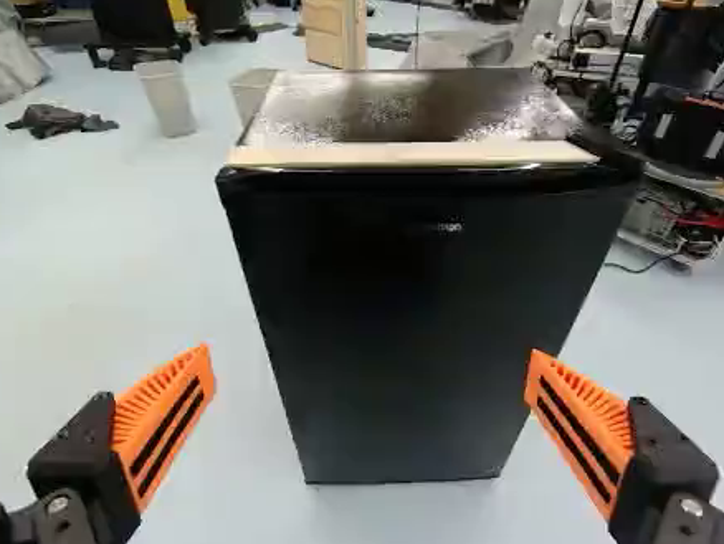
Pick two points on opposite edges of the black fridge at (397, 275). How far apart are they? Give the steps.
Actual size: about 46.4 cm
Edge pixels: (244, 277), (596, 274)
Size in the image = sqrt((596 - 244)^2 + (277 - 274)^2) = 352 px
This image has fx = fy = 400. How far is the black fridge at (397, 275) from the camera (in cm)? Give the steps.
Depth = focal length * actual size / size in the image = 400 * 46.4 / 352 = 52.7 cm
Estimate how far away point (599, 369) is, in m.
1.210
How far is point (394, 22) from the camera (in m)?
5.663
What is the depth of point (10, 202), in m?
1.993
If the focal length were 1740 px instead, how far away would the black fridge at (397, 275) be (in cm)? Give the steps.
Depth = focal length * actual size / size in the image = 1740 * 46.4 / 352 = 229.4 cm
